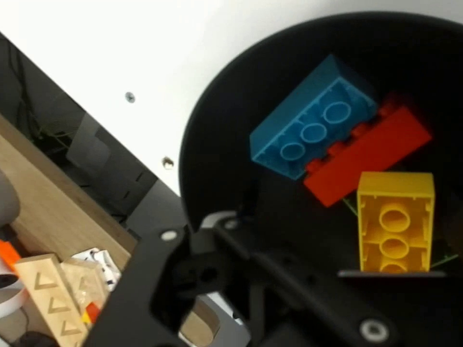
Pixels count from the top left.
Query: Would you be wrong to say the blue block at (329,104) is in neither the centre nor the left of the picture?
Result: no
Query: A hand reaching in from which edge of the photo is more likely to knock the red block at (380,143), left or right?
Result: right
